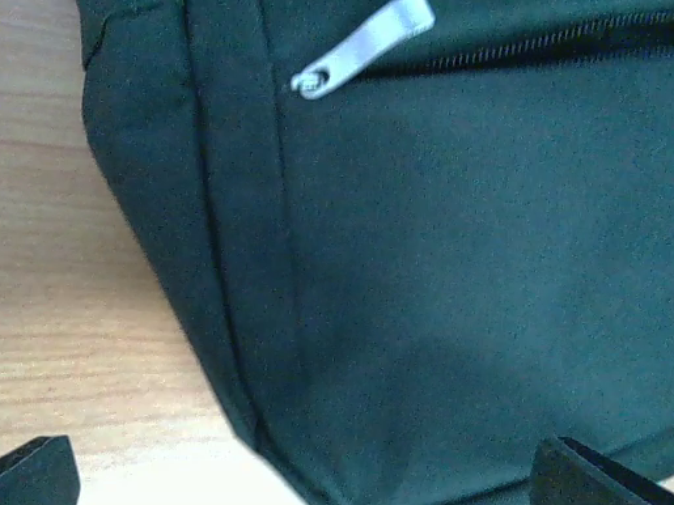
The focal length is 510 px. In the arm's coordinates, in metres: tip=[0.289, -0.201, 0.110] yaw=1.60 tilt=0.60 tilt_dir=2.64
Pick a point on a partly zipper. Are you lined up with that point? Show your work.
Partly zipper: pixel (666, 33)
Where the gripper would land if lowered vertically: (266, 439)
Offset right in the image ≈ 0.101 m
Offset up in the image ≈ 0.103 m
Image right, in the arm's axes = (cos(yaw), sin(yaw)) = (cos(1.60), sin(1.60)) = (-0.029, 1.000)
Image up, in the arm's axes = (-sin(yaw), cos(yaw)) = (-1.000, -0.029)
Move = offset right · image right + offset up · image up = 0.101 · (-0.029, 1.000) + 0.103 · (-1.000, -0.029) = (-0.106, 0.098) m
Target = tip + move = (0.289, -0.201) + (-0.106, 0.098) = (0.183, -0.103) m
Length of the move = √((-0.106)² + 0.098²) = 0.144 m
Lined up (within 0.02 m)? 0.144 ≥ 0.02, so no
